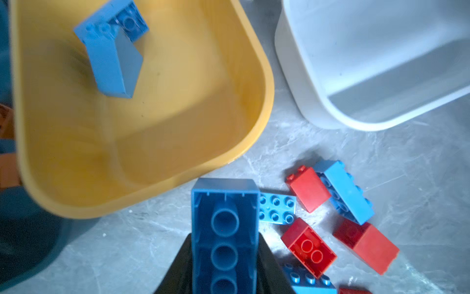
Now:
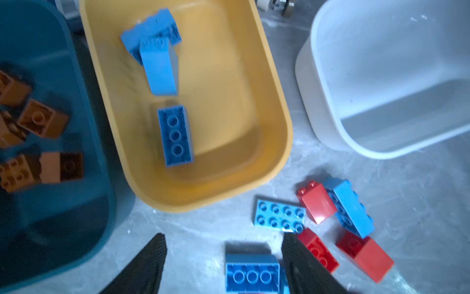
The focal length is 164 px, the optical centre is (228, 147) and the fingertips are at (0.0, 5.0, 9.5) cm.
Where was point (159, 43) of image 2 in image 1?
[105, 28]
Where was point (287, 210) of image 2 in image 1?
[275, 200]
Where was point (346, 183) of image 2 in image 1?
[337, 164]
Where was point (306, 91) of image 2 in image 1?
[286, 65]
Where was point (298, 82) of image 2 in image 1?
[278, 56]
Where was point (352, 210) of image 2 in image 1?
[346, 194]
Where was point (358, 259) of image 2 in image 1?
[357, 249]
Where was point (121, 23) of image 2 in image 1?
[75, 14]
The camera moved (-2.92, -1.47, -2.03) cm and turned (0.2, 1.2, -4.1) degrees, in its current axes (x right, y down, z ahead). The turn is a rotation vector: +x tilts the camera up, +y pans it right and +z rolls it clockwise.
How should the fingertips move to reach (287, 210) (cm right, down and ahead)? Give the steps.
In image 1: (275, 200)
Lens distortion: small
Corrected for the turn = (275, 200) rotated by (-0.2, -1.2, 4.1) degrees = (267, 203)
Shift in x = 267 - 287 = -20 px
Pixels from centre = 267 - 228 = 39 px
Depth = (focal length · move right - pixels from centre · move ahead) / shift = (164 · (-2.92) - 39 · (-2.03)) / (-20) = (-478.88 - (-79.17)) / (-20) = -399.71 / (-20) = 20.0 cm
Right of the camera ≈ 7.2 cm
Down from the camera ≈ 7.2 cm
From the fingertips = (right, down, depth) - fingertips = (7.2, 7.2, 20.0) - (0.0, 5.0, 9.5) = (7.2, 2.2, 10.5) cm
Would closing now pinch that exact spot? no
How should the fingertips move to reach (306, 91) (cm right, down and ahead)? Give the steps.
In image 1: (286, 65)
Lens distortion: small
Corrected for the turn = (286, 65) rotated by (-0.2, -1.2, 4.1) degrees = (288, 71)
Shift in y = 71 - 91 = -20 px
Pixels from centre = 71 - 147 = -76 px
Depth = (focal length · move down - pixels from centre · move ahead) / shift = (164 · (-1.47) - (-76) · (-2.03)) / (-20) = (-241.08 - 154.28) / (-20) = -395.36 / (-20) = 19.8 cm
Right of the camera ≈ 9.4 cm
Down from the camera ≈ -6.3 cm
From the fingertips = (right, down, depth) - fingertips = (9.4, -6.3, 19.8) - (0.0, 5.0, 9.5) = (9.4, -11.3, 10.3) cm
Would closing now pinch that exact spot? no
